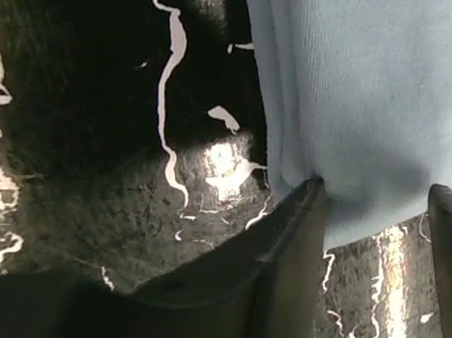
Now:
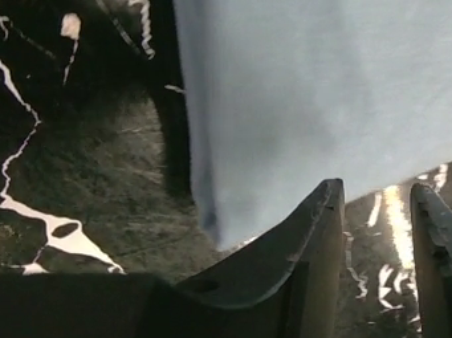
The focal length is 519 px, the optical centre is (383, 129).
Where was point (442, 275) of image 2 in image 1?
on the gripper
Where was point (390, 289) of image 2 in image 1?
out of view
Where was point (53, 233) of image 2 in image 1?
out of view
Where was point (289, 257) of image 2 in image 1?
on the gripper
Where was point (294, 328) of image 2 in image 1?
on the gripper
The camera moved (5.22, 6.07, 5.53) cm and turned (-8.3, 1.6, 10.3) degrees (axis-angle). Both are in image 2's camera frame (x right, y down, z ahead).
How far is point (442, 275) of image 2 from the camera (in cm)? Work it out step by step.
Same point in image 1: it moves with the camera, so can't triangulate
Estimated depth ~ 8.4 cm
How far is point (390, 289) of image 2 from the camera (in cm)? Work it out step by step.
Same point in image 1: out of view, so can't triangulate
Estimated depth ~ 28.7 cm
